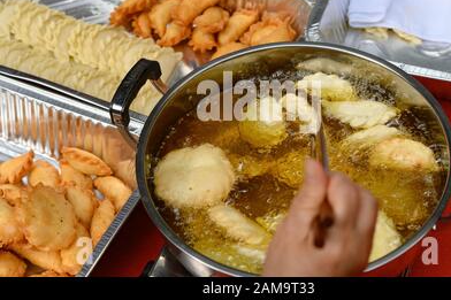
is the dumpling in oil @ (193, 177) over 200 millimetres wide
Answer yes or no.
No
How much distance separates the camera from the stainless steel pot? A rough figure will do. Spell it out.
One thousand one hundred seventy-seven millimetres
